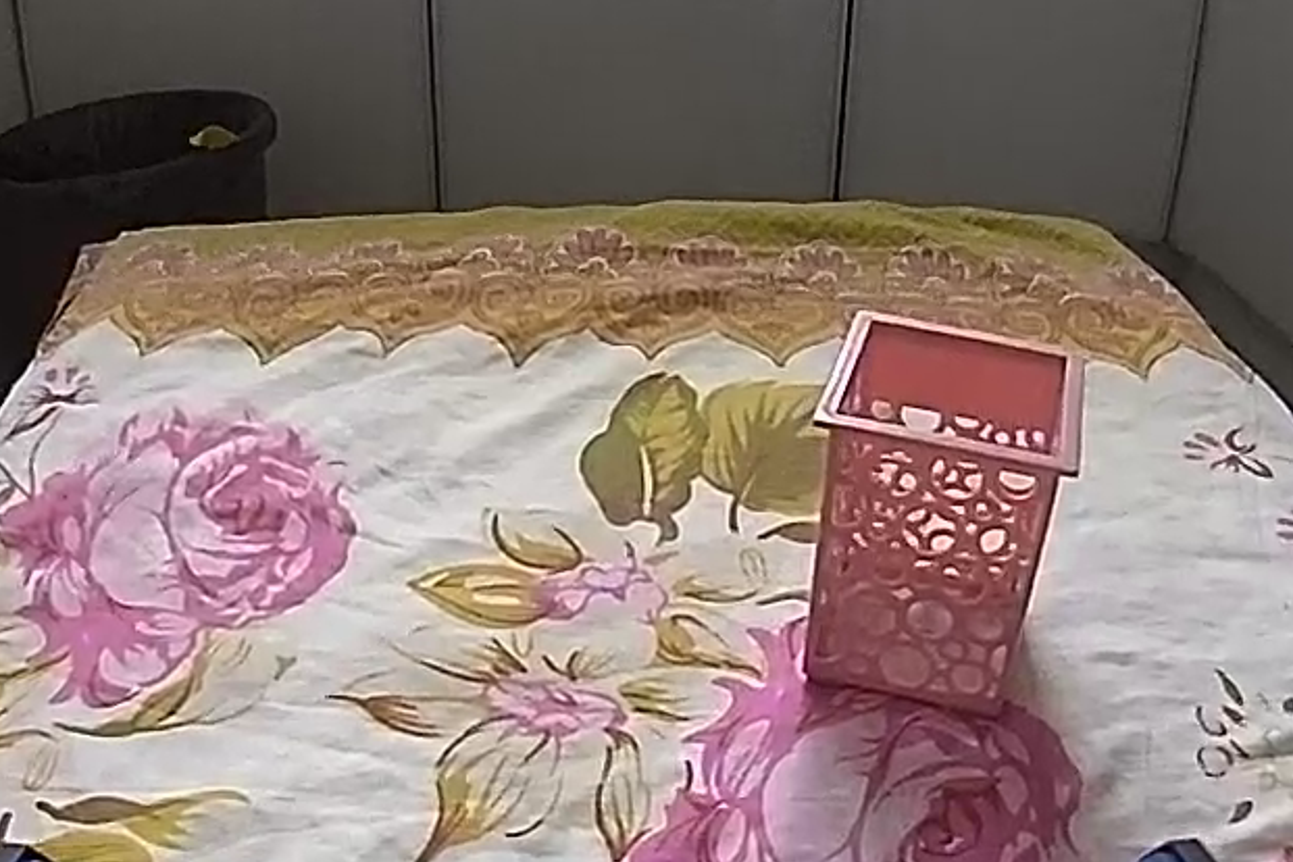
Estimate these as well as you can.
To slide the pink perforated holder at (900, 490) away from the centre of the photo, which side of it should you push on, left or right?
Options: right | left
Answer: left
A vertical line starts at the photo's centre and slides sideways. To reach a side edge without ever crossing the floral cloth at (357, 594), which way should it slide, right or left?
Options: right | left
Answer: right
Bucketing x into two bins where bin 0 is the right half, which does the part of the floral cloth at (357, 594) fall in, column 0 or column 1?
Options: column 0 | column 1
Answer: column 1
